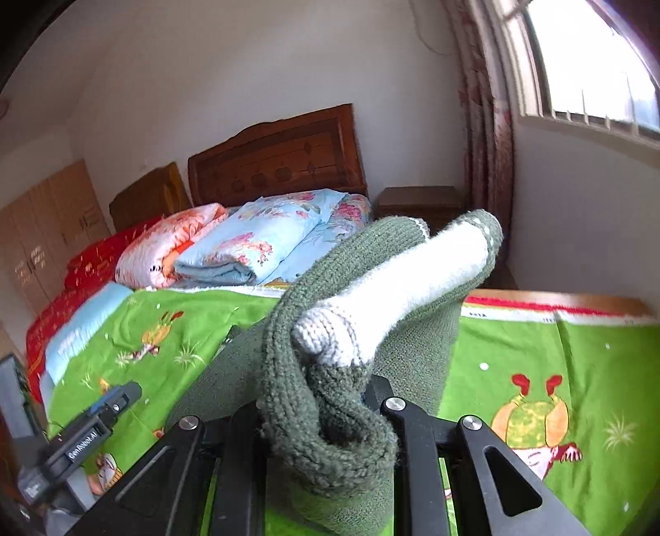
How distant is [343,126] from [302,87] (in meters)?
0.442

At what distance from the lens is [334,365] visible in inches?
2.88

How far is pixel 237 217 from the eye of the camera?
1.221 meters

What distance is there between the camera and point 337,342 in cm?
7.3

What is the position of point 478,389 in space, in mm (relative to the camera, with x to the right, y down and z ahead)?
(161, 109, 223)

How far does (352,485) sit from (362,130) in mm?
1736

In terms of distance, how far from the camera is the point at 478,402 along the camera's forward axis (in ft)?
0.691

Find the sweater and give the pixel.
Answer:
[284,371]

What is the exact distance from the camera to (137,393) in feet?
0.597

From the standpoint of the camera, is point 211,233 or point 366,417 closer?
point 366,417

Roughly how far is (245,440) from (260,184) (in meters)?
1.907

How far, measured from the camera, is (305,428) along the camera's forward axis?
6.3 centimetres

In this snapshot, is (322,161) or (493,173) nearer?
(493,173)

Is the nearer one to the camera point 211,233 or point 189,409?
point 189,409

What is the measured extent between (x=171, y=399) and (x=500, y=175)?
137.4cm

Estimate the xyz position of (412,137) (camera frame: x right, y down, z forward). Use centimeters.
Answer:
(52.4, -94.5, 132.0)

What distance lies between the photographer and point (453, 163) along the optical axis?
1.319 metres

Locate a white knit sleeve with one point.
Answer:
(396, 285)

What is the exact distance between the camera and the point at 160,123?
5.612 ft
